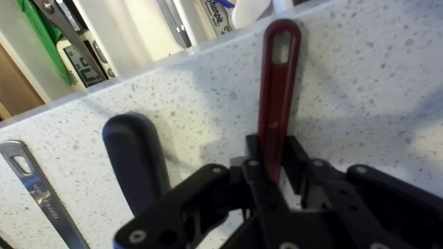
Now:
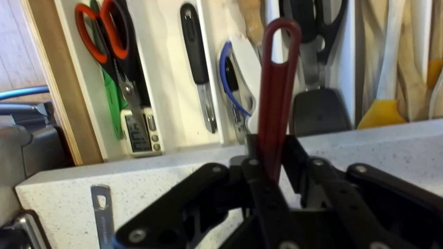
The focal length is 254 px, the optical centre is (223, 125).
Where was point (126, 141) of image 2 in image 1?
[78, 84]
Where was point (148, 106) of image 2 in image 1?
[87, 27]
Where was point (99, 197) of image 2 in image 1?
[17, 159]
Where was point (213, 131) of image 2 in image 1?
[187, 45]
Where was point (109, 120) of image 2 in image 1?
[47, 60]
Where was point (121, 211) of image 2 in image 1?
[56, 173]
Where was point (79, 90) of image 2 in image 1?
out of view
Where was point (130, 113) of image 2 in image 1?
[68, 44]
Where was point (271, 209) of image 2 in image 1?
on the gripper
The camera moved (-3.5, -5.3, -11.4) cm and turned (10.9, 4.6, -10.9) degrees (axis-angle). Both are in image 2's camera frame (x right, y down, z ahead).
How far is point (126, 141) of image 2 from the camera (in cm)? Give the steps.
Match in image 1: (78, 84)
Lens distortion: small
Corrected for the turn = (78, 84) rotated by (-10.9, -4.6, 10.9) degrees = (60, 102)
Parallax in x = 60 - 126 = -66 px
Pixels from centre = 60 - 223 = -163 px
Depth = (focal length * move right - pixels from centre * move ahead) / parallax = (254 * (-3.5) - (-163) * (-11.4)) / (-66) = (-889 - 1858.2) / (-66) = -2747.2 / (-66) = 41.6 cm
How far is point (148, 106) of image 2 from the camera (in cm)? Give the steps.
Match in image 1: (87, 27)
Lens distortion: small
Corrected for the turn = (87, 27) rotated by (-10.9, -4.6, 10.9) degrees = (86, 51)
Parallax in x = 86 - 148 = -62 px
Pixels from centre = 86 - 223 = -137 px
Depth = (focal length * move right - pixels from centre * move ahead) / parallax = (254 * (-3.5) - (-137) * (-11.4)) / (-62) = (-889 - 1561.8) / (-62) = -2450.8 / (-62) = 39.5 cm
